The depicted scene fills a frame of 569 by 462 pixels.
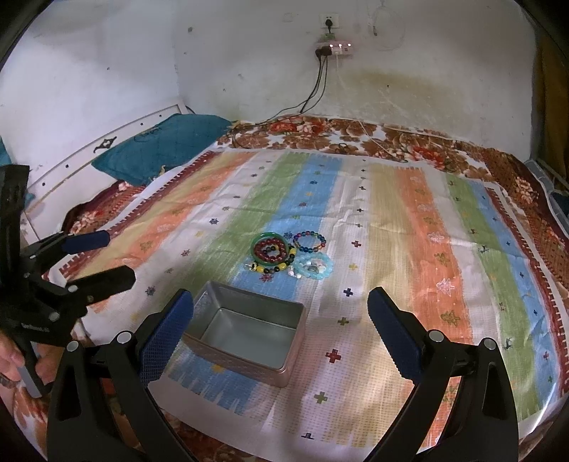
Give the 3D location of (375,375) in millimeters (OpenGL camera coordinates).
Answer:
(117, -184, -219)

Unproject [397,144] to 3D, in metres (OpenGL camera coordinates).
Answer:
(0.477, 0.373, -0.782)

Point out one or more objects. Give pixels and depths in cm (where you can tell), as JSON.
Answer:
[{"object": "tin", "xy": [242, 364], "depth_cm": 20.4}, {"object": "bracelets", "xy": [288, 258]}]

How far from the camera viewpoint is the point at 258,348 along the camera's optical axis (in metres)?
0.270

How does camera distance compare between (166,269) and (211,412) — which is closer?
(211,412)

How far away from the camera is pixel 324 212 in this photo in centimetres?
50.1

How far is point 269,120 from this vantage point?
41.21 inches

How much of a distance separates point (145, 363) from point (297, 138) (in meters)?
0.985

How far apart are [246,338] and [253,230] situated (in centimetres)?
24.8

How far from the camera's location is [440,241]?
39.5 cm

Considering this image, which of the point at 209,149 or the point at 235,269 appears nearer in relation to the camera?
the point at 235,269

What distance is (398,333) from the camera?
0.076 m

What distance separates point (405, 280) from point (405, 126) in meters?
0.854

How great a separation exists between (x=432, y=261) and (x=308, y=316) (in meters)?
0.269

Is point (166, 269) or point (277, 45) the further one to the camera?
point (277, 45)

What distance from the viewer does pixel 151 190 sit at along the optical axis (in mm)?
682

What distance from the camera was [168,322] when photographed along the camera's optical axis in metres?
0.081

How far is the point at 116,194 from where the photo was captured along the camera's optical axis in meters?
0.682
